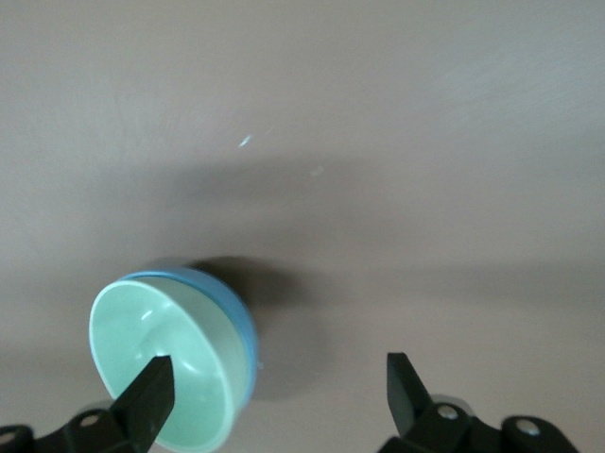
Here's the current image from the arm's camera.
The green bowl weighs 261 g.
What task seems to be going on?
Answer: The gripper seems to be stacking or unstacking a pair of bowls.
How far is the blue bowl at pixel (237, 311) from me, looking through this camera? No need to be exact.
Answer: around 0.27 m
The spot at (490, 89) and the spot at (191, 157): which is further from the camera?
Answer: the spot at (191, 157)
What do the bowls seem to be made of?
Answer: Smooth, glossy plastic
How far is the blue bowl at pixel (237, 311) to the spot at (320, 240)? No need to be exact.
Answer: around 0.08 m
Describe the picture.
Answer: A pale green bowl sits inside a blue one on a plain greyish surface, with two black gripper fingers at the bottom edge.
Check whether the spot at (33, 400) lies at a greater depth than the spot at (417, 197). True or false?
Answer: true
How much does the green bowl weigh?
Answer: 261 g
